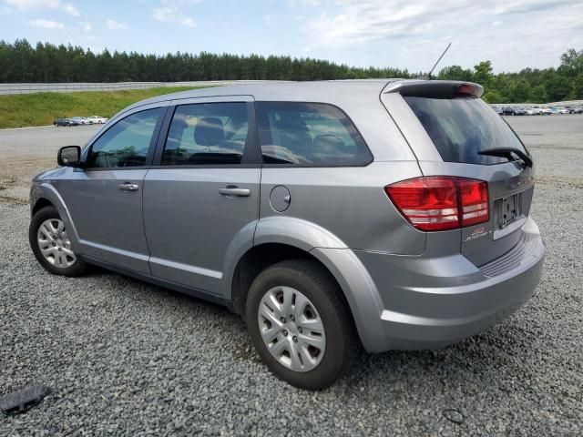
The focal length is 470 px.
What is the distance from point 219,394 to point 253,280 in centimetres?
70

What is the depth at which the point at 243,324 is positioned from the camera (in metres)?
3.62

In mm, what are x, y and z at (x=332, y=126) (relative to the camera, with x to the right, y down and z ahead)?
(229, -522, 2633)

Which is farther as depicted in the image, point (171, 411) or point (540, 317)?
point (540, 317)

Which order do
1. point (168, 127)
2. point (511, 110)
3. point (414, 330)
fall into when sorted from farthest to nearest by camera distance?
1. point (511, 110)
2. point (168, 127)
3. point (414, 330)

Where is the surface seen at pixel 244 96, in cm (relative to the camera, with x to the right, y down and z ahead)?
(-31, -80, 308)

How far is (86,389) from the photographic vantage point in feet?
9.07

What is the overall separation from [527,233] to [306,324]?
1.57m

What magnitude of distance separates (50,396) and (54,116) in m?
68.0

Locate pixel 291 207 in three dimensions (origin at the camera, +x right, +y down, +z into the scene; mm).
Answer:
(3, -64, 2623)

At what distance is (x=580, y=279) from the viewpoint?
4.42 metres

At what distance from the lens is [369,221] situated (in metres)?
2.35

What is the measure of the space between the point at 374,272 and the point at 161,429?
1371 mm

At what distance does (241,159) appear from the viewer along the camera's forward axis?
295 cm

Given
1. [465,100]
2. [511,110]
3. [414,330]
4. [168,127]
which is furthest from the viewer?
[511,110]

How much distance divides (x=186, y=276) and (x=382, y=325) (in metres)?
1.55

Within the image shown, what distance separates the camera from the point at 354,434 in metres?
2.37

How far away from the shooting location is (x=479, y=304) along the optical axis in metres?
2.32

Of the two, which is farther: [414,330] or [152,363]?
[152,363]

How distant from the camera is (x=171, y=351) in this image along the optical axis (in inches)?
126

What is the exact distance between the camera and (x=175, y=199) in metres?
3.27

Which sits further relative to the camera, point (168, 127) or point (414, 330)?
point (168, 127)

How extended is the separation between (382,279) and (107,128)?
2.90 metres
